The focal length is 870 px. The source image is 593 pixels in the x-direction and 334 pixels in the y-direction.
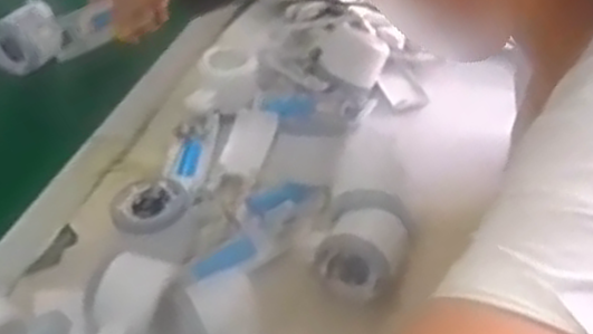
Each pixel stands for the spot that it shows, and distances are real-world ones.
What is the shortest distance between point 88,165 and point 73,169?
0.043ft

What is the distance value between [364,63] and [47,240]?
1.053ft

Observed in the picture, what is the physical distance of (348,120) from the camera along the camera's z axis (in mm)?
789

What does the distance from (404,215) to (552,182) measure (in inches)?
10.90

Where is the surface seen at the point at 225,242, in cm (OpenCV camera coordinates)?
(-5.5, 5.9, 68.7)

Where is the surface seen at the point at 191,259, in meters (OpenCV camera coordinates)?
(-0.079, 0.071, 0.673)

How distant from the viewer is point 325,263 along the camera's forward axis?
0.632 m

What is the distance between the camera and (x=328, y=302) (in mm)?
658

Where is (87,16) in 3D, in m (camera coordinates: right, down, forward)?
(-0.200, -0.145, 0.868)

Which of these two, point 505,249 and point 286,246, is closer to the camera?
point 505,249

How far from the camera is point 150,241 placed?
0.689m

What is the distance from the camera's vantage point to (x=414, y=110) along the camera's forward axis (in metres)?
0.802

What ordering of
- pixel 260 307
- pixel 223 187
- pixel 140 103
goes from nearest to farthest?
pixel 260 307 < pixel 223 187 < pixel 140 103

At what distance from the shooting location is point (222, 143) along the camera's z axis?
786mm

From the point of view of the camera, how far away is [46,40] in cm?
88.9

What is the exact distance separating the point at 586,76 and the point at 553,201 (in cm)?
9.2

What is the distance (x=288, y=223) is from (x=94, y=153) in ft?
0.755

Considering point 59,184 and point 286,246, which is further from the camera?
point 59,184

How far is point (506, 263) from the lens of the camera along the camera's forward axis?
14.46 inches

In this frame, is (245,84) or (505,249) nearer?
(505,249)

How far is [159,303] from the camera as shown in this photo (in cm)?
61.3

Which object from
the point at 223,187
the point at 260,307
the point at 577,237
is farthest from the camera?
the point at 223,187

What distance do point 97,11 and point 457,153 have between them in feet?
1.223
